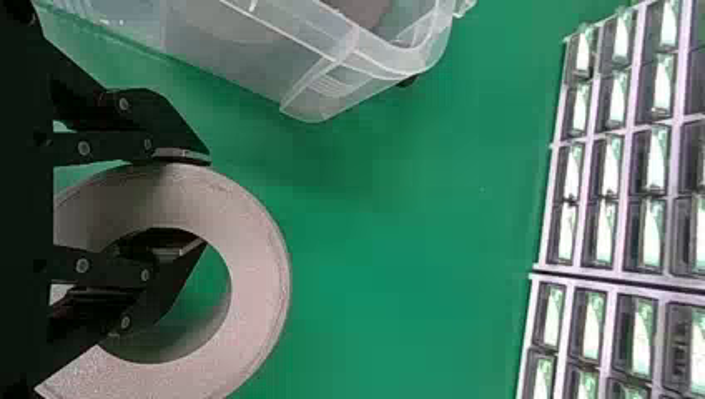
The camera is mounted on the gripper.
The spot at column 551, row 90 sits 48.2 centimeters from the camera.
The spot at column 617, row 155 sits 39.4 centimeters from the camera.
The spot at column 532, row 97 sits 46.4 centimeters from the camera.
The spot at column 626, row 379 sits 32.6 centimeters from the camera.
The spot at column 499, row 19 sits 44.5 centimeters from the camera.
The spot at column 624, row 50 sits 41.3 centimeters from the camera.
